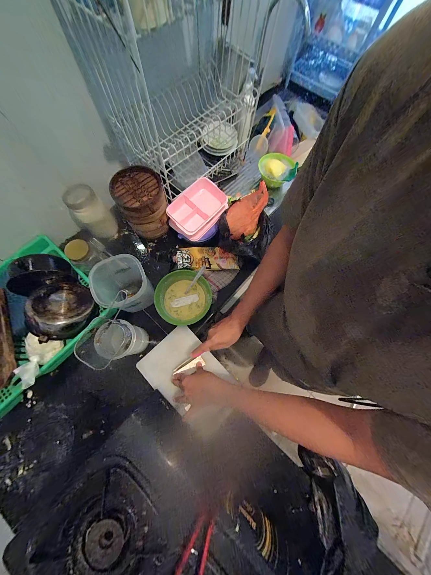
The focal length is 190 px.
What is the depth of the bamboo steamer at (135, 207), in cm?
63.0
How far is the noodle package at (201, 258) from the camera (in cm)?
65.1
